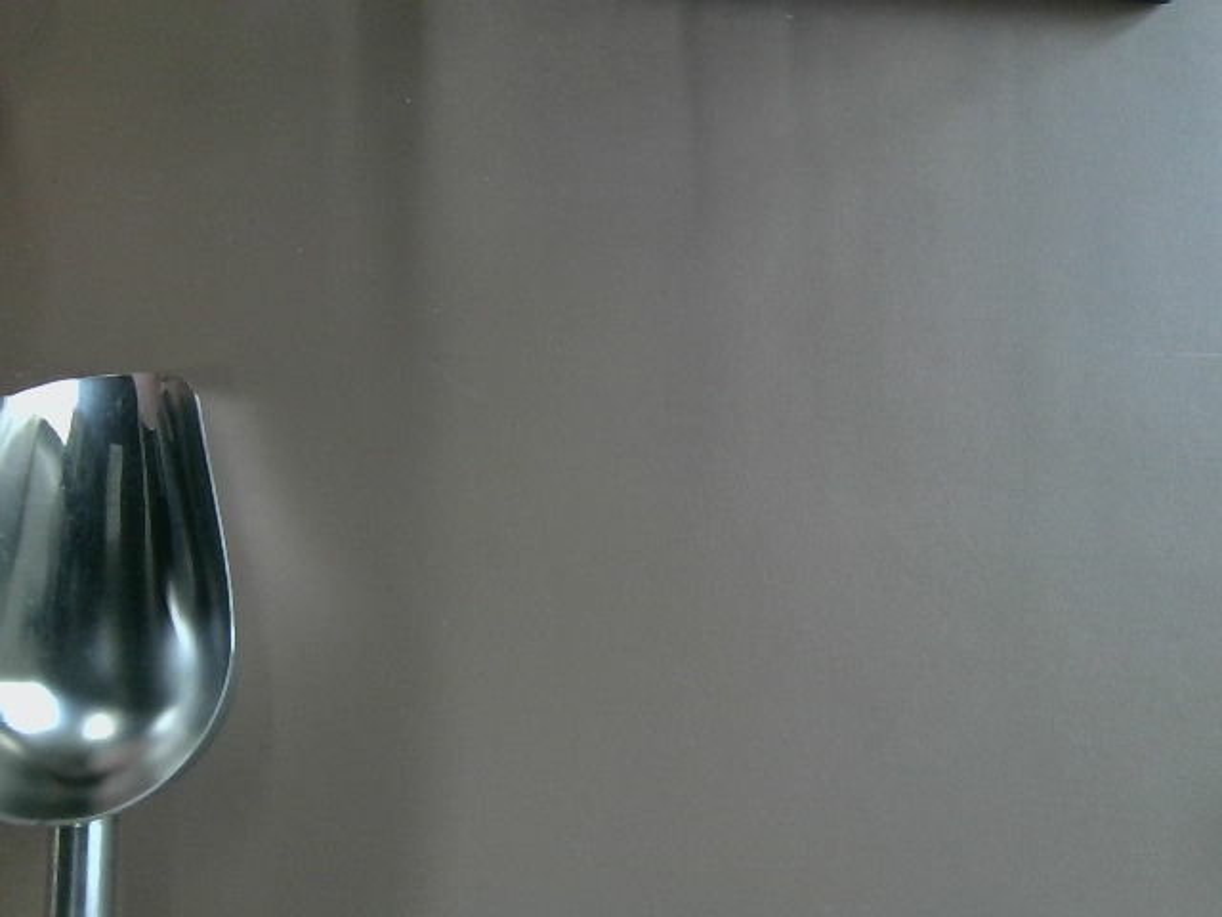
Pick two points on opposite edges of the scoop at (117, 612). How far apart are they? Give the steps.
Physical span ≈ 14.1 cm
Opposite edges: (117, 377), (117, 812)
Span in the image = 812 - 377 = 435 px
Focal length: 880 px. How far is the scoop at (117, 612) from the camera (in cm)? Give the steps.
Distance = focal length · physical span / span in the image = 880 · 14.1 / 435 = 28.5 cm
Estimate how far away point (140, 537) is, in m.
0.293
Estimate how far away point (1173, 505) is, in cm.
33.0
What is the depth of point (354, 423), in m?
0.318
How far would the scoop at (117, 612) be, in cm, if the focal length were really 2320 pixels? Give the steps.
Distance = focal length · physical span / span in the image = 2320 · 14.1 / 435 = 75.2 cm
